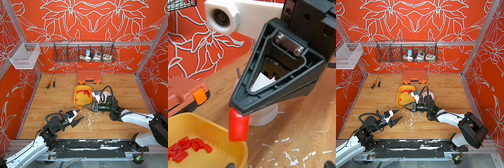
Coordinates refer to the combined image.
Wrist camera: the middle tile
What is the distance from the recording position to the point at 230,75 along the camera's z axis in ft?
2.31

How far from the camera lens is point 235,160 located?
0.33 meters

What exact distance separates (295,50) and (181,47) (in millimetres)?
656

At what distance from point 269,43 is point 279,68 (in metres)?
0.03

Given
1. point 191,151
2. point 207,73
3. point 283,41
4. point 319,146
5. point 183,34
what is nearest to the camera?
point 283,41

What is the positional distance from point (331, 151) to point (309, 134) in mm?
59

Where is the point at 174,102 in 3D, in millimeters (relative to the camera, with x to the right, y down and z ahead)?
(-223, 51, 527)

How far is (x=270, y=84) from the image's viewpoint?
0.421 feet

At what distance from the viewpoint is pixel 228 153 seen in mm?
349

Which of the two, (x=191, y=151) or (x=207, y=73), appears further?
(x=207, y=73)

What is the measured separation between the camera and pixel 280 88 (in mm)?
128

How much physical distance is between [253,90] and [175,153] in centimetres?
34.3

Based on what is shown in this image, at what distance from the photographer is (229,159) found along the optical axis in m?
0.35

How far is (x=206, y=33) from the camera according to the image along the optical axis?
2.549ft

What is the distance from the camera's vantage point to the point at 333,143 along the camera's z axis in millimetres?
312

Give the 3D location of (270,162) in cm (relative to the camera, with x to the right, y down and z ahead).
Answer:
(3.8, 14.3, 31.8)

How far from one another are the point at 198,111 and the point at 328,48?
46.7cm

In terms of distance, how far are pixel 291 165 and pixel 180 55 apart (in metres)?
0.60

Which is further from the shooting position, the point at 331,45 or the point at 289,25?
the point at 289,25

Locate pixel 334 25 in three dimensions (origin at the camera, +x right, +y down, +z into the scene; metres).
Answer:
(0.066, -0.044, 0.119)

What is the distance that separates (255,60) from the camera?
0.15m

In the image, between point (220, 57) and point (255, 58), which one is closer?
point (255, 58)

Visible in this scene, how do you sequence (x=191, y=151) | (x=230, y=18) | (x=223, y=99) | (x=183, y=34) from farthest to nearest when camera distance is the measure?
1. (x=183, y=34)
2. (x=223, y=99)
3. (x=191, y=151)
4. (x=230, y=18)
